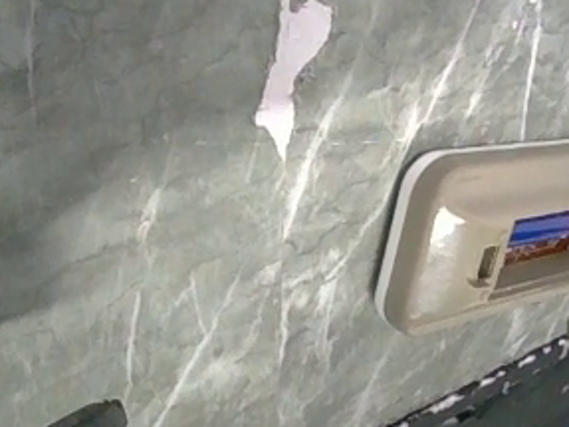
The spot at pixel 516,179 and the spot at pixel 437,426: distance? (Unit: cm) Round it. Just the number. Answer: 10
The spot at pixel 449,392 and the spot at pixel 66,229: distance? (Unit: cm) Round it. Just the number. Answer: 15
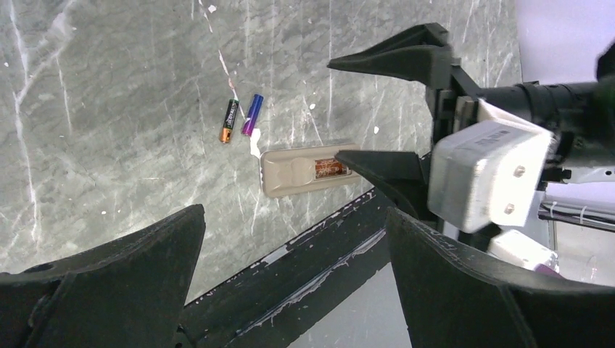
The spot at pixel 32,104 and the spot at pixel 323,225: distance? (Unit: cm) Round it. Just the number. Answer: 30
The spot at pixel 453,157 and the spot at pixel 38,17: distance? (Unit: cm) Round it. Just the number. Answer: 30
